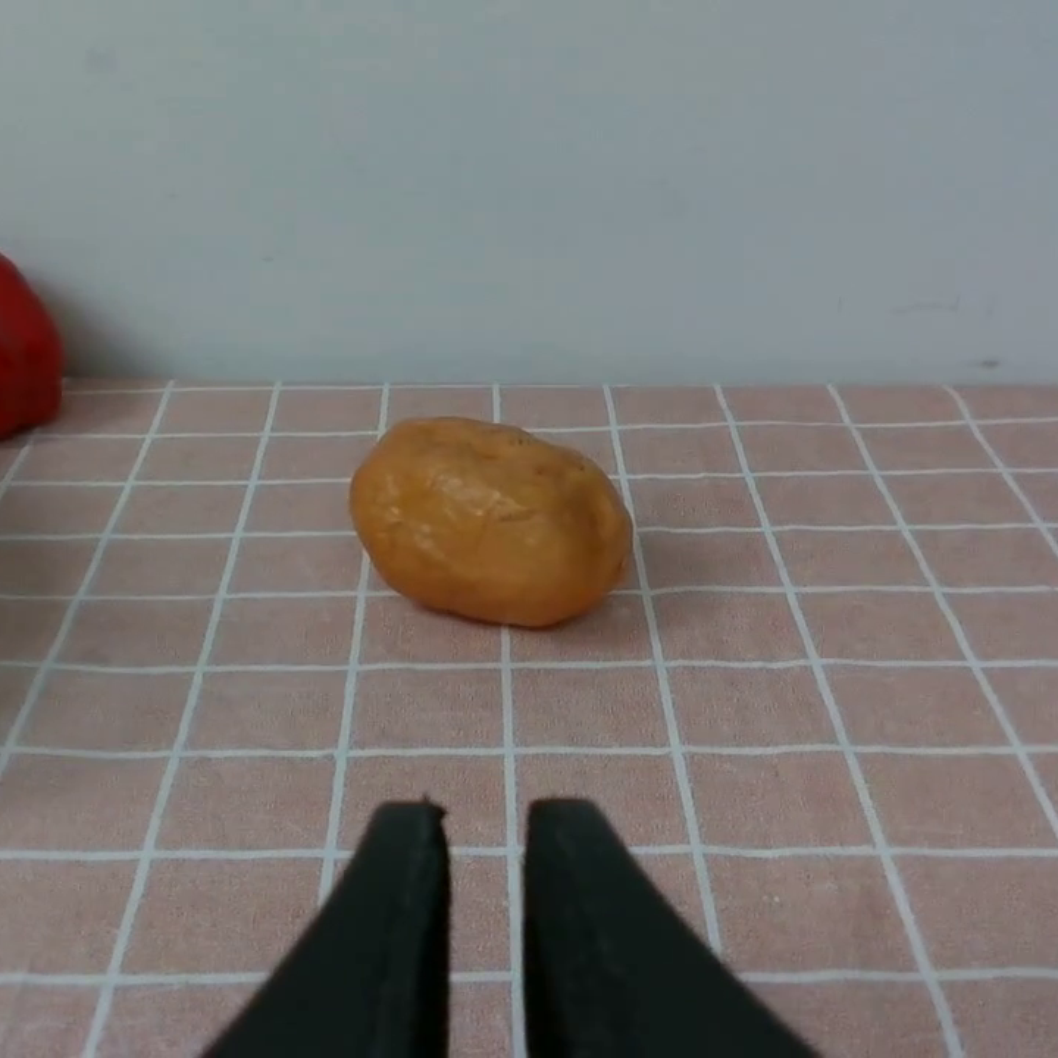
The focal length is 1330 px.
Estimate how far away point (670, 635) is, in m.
0.399
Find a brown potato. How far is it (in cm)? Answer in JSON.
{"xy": [490, 516], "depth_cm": 36.4}
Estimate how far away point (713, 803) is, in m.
0.339
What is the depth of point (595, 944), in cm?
8.9
